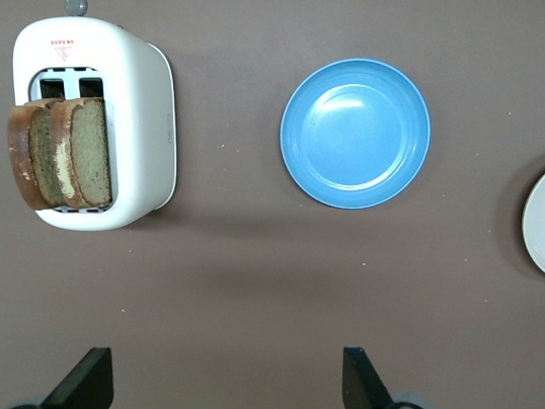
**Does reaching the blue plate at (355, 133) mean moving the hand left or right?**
Confirmed: right.

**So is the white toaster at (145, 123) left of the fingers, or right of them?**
Left.

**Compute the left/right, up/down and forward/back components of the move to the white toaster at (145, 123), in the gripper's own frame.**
It's 10.9cm left, 13.2cm up and 27.8cm forward.

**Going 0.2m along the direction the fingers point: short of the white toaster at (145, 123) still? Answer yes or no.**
yes

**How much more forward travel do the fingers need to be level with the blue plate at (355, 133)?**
About 38.8cm along the axis.

